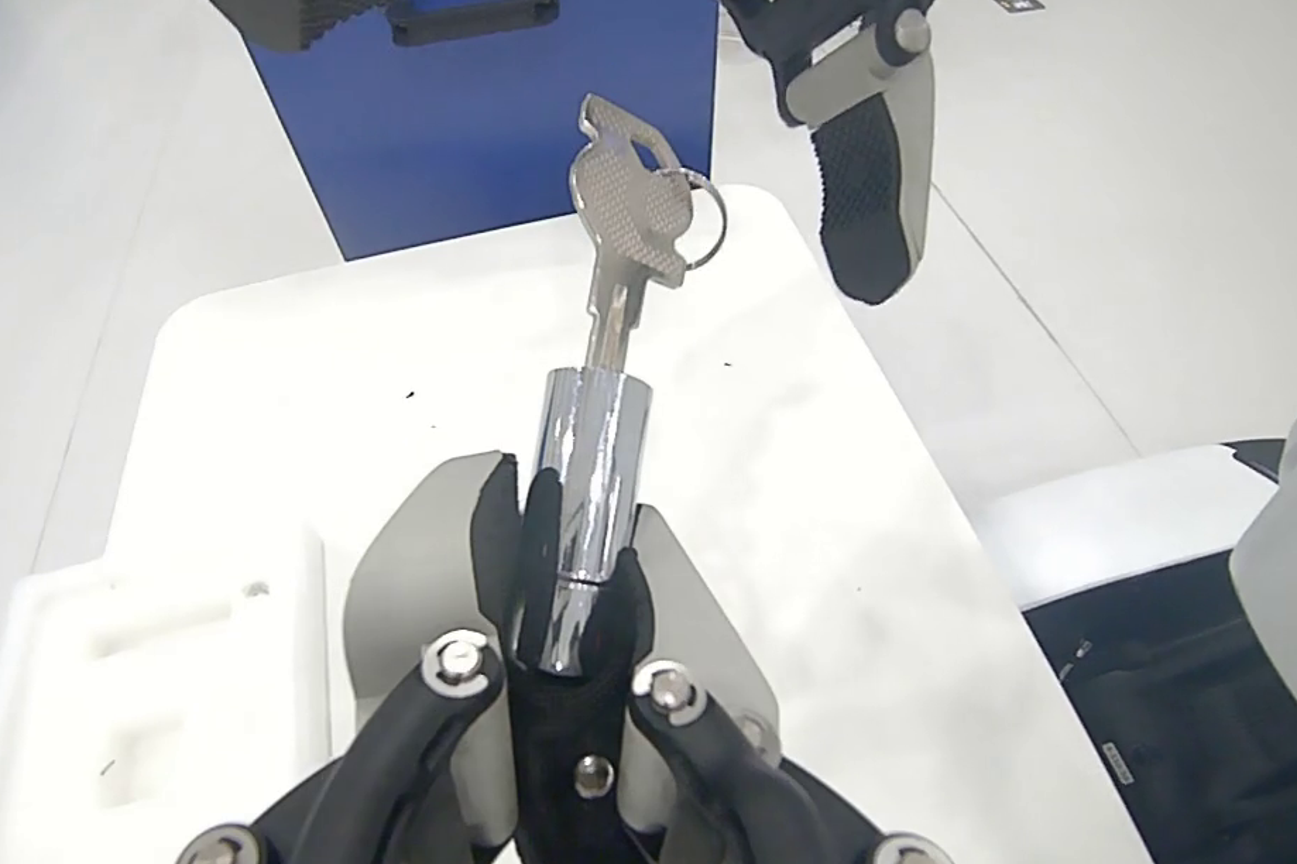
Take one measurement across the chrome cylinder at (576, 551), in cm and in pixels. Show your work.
Physical span ≈ 5.2 cm
Edge pixels: (559, 672), (602, 369)
Apparent span = √((602 − 559)² + (672 − 369)²) = 306 px
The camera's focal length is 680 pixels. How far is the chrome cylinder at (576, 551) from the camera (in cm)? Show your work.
Distance = focal length × physical span ÷ apparent span = 680 × 5.2 ÷ 306 = 11.6 cm
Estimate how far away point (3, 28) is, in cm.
289.0
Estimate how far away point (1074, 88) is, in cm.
172.4
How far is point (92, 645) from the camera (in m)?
0.421
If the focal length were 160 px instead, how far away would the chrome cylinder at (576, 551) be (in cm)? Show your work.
Distance = focal length × physical span ÷ apparent span = 160 × 5.2 ÷ 306 = 2.7 cm
